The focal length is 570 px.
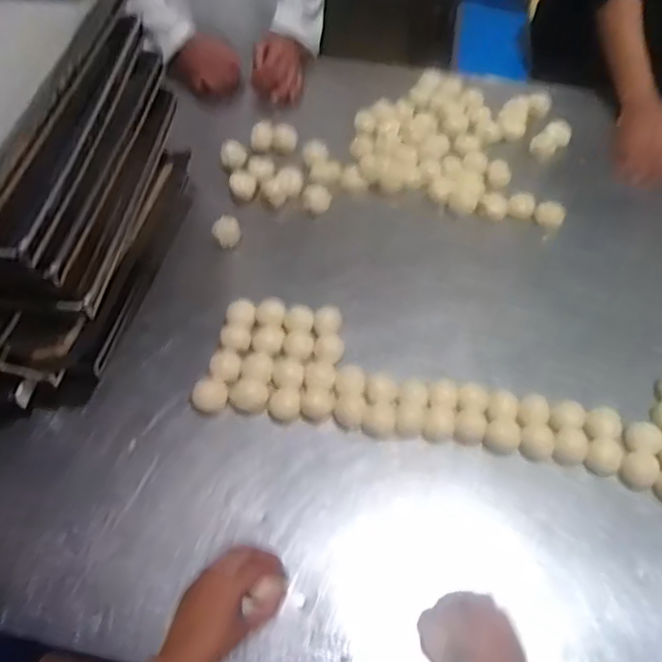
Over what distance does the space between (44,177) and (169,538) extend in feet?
1.303

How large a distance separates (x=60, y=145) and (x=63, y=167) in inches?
0.83

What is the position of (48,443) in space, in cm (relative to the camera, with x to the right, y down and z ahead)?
(-33.5, 13.4, 68.7)

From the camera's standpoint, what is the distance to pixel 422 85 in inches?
40.53

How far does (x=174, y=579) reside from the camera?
0.620 m

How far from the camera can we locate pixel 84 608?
597mm

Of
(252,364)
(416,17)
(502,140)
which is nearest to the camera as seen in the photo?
(252,364)

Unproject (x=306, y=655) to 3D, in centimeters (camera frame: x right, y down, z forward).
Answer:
(-2.5, 33.1, 57.3)

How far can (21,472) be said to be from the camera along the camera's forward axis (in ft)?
2.164

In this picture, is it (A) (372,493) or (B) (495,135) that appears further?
(B) (495,135)

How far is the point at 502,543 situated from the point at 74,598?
1.544 feet

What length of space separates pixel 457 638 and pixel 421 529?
0.119m

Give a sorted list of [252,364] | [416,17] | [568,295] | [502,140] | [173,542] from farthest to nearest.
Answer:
[416,17], [502,140], [568,295], [252,364], [173,542]

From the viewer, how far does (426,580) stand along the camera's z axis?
2.015ft

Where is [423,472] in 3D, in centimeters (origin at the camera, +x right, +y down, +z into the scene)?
(11.2, 17.1, 67.8)

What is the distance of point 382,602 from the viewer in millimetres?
599

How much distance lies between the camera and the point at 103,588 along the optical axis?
60.8cm

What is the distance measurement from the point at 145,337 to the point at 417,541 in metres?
0.450

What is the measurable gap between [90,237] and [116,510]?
0.310 meters

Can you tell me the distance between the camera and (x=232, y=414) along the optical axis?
2.383ft

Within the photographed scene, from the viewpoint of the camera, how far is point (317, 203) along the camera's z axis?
2.978ft

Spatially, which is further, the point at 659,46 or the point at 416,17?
the point at 416,17

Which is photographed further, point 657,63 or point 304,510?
point 657,63
